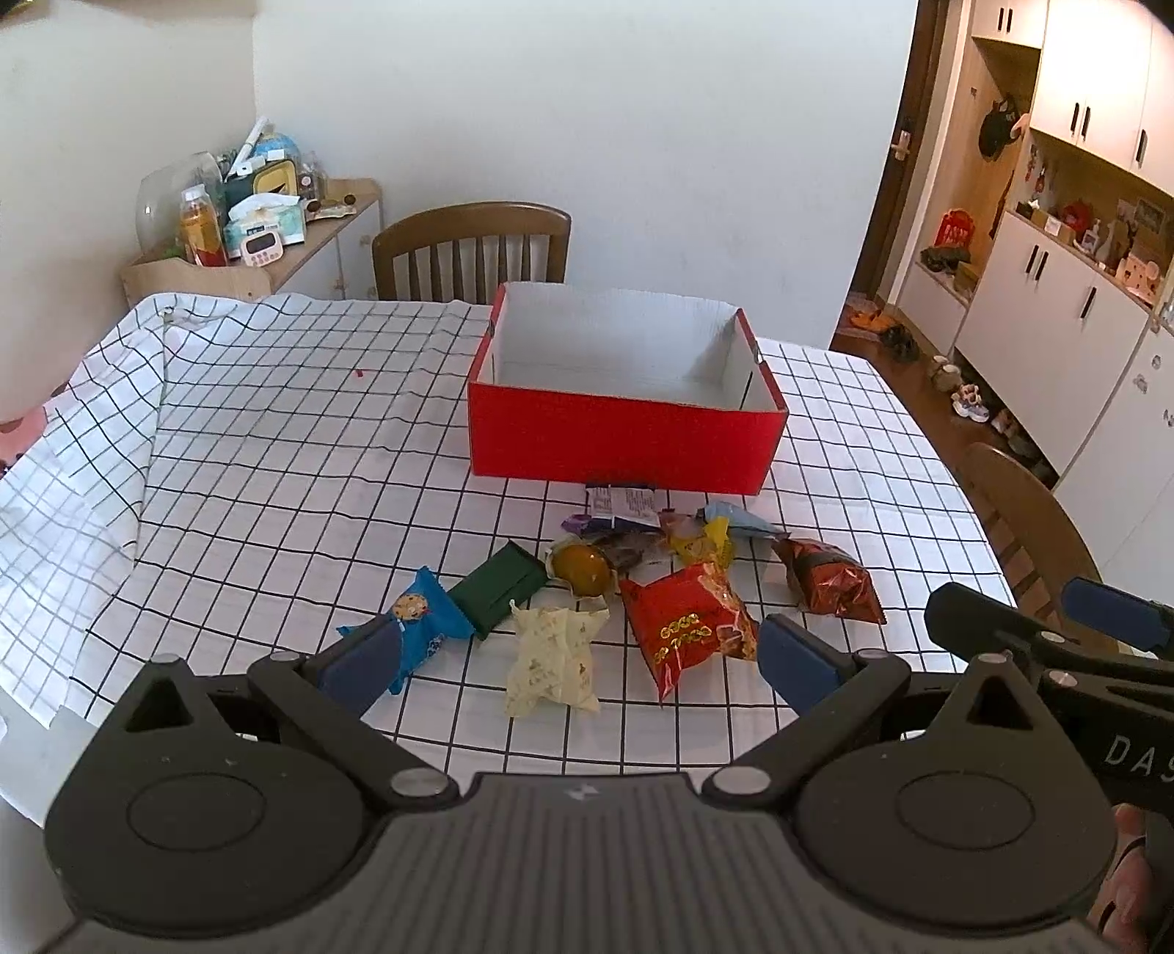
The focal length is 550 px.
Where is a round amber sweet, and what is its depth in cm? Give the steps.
Position in the image: (579, 569)
Opposite edges: (559, 545), (607, 593)
Size in pixels = √((607 - 559)² + (593 - 545)²) = 68 px
Physical size ≈ 5.3 cm
Distance from the camera = focal length × physical size / size in pixels = 550 × 5.3 / 68 = 42.9 cm
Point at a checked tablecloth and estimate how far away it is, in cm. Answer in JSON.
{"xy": [279, 470], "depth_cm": 50.3}
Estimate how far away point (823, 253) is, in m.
1.302
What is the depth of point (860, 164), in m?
1.106
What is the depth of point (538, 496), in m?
0.510
